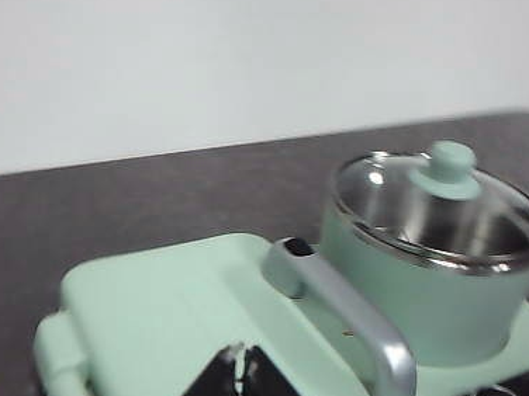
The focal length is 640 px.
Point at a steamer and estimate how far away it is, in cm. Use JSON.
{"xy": [439, 275], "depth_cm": 40.2}
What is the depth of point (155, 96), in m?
0.782
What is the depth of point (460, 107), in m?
1.072
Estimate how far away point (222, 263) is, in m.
0.467
